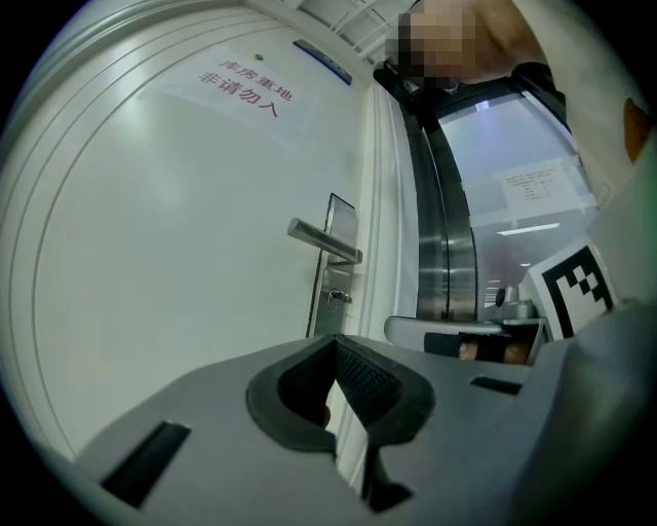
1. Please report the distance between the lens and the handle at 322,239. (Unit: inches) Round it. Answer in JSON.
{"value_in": 8}
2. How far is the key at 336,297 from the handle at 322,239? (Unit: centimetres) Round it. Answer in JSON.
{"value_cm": 12}
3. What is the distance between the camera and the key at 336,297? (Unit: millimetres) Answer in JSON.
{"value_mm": 276}
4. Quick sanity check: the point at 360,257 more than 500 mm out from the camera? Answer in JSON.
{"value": false}
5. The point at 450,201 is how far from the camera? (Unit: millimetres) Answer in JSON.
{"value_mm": 555}
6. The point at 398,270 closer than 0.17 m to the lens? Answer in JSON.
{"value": false}
